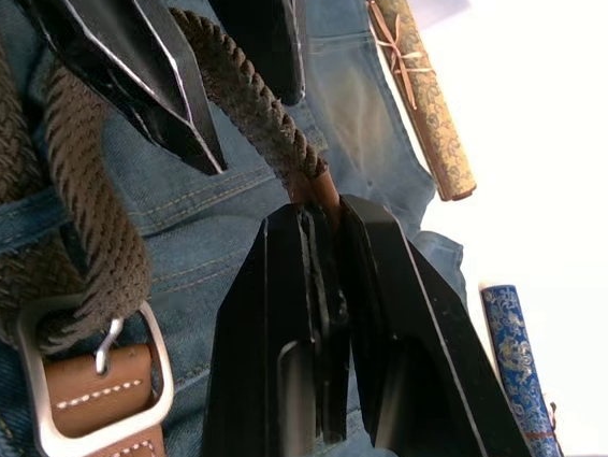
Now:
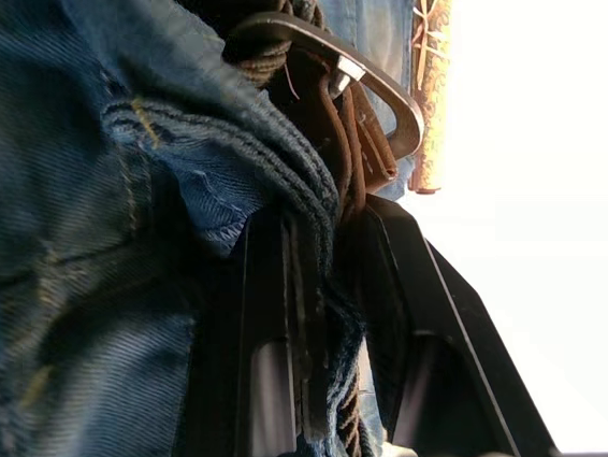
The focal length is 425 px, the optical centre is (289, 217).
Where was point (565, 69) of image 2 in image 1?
[542, 11]
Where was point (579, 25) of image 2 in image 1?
out of view
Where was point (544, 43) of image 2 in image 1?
out of view
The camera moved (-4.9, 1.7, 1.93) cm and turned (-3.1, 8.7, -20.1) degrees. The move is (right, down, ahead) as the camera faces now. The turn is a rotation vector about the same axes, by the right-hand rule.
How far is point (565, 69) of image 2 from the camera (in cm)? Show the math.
Match in image 1: (542, 11)
Lens distortion: small
Corrected for the turn = (542, 11) rotated by (3.1, -8.7, 20.1) degrees = (520, 85)
Shift in x = 520 − 565 = -45 px
Pixels from centre = 520 − 289 = 231 px
Depth = (focal length × move right − pixels from centre × move ahead) ÷ shift = (425 × (-4.9) − 231 × 1.93) ÷ (-45) = (-2082.5 − 445.83) ÷ (-45) = -2528.33 ÷ (-45) = 56.2 cm
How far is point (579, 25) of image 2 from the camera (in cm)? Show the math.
Match in image 1: out of view, so can't triangulate
Depth ≈ 56.7 cm
